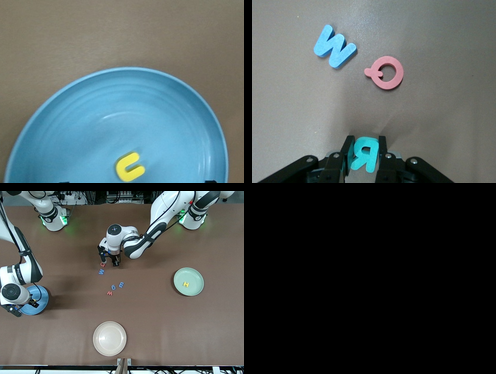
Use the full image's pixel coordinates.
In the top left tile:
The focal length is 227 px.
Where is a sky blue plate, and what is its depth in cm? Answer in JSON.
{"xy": [71, 119], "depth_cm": 19.3}
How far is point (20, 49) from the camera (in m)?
0.187
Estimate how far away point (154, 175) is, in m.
0.222
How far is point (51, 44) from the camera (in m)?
0.195
